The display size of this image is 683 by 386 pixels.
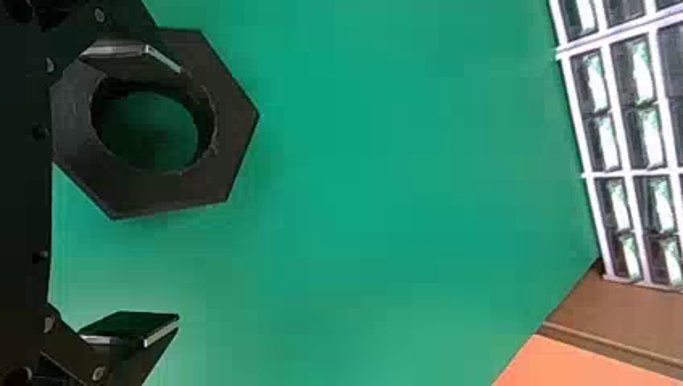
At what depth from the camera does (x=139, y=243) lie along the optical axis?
0.188m

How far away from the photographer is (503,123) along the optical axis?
373mm

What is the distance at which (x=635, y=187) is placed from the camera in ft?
1.376

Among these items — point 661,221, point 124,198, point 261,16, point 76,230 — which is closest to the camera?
point 124,198

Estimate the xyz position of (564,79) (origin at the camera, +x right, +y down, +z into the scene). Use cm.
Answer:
(28.2, -14.9, 43.8)

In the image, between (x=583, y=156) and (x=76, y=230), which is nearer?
(x=76, y=230)

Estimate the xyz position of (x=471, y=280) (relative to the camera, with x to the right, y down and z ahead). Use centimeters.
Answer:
(12.4, 8.2, 33.6)

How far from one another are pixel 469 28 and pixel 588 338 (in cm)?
37.6

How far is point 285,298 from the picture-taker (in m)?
0.233

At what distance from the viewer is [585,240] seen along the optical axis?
18.31 inches

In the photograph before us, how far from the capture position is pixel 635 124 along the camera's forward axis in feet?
1.303

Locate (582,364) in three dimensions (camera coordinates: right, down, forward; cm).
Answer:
(27.9, 19.7, 40.2)

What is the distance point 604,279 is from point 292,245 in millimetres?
479

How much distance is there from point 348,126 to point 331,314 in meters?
0.140

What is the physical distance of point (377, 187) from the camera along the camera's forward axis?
0.910ft

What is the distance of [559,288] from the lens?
16.79 inches

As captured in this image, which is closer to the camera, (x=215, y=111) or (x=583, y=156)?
(x=215, y=111)

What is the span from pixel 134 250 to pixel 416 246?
0.209 meters

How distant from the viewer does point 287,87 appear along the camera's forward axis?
0.779 ft

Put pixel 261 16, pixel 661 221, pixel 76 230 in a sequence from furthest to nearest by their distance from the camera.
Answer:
pixel 661 221, pixel 261 16, pixel 76 230

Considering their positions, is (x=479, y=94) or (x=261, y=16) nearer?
(x=261, y=16)

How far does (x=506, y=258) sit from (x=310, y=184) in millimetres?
244

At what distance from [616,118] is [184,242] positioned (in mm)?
478
